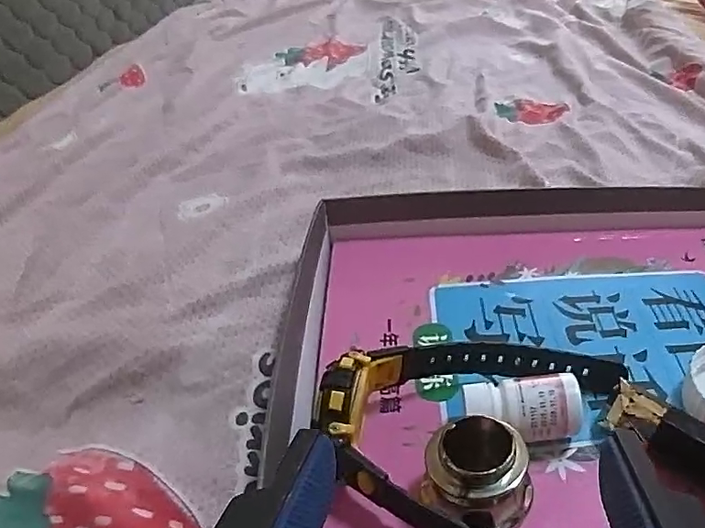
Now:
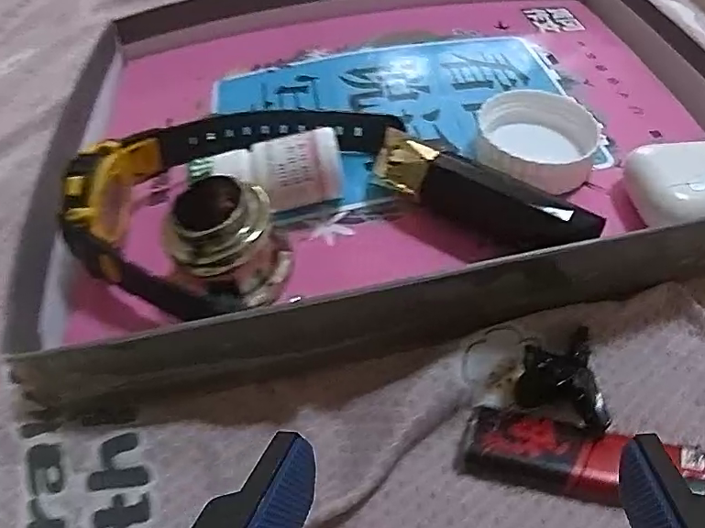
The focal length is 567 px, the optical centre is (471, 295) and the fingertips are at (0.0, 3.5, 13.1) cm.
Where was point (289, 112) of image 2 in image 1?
[522, 345]
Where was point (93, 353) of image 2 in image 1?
out of view
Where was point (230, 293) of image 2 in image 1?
[490, 527]
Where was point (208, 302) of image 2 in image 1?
out of view
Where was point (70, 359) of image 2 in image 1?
out of view
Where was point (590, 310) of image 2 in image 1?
out of view
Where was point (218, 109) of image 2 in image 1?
[441, 321]
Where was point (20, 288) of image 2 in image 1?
[273, 486]
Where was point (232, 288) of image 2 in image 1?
[489, 521]
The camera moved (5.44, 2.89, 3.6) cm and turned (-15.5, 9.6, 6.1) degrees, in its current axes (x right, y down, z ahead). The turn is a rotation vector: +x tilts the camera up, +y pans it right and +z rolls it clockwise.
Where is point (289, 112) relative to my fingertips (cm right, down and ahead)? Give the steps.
Match in image 1: (522, 345)
Lens distortion: too large to triangulate
Depth ≈ 20.9 cm
Right of the camera ≈ -7.3 cm
Down from the camera ≈ -7.3 cm
Offset = (right, down, depth) - fingertips = (-7.3, -7.3, 20.9) - (0.0, 3.5, 13.1) = (-7.3, -10.8, 7.8) cm
Between the fingers? no
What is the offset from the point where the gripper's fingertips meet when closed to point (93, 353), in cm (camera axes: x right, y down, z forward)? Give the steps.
Match in image 1: out of view, so can't triangulate
Depth ≈ 13.5 cm
Right of the camera ≈ -10.8 cm
Down from the camera ≈ 1.7 cm
Offset = (right, down, depth) - fingertips = (-10.8, 1.7, 13.5) - (0.0, 3.5, 13.1) = (-10.8, -1.8, 0.4) cm
Between the fingers? no
